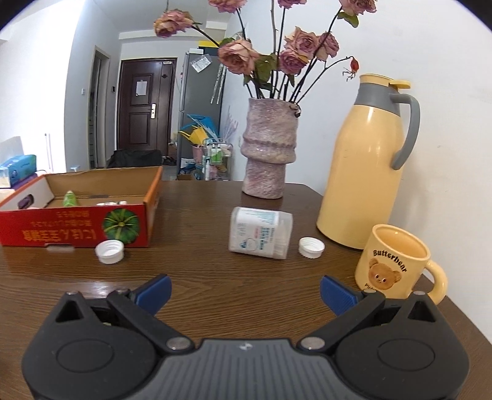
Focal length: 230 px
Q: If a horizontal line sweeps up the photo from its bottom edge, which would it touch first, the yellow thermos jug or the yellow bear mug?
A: the yellow bear mug
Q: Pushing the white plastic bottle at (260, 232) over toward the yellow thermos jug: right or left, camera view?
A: right
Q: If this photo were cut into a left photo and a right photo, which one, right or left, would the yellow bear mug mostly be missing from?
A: left
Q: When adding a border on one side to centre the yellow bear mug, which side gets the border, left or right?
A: right
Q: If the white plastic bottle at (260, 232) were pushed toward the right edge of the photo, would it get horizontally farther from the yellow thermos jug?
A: no
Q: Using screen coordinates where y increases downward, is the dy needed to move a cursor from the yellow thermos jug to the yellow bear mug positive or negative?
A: positive
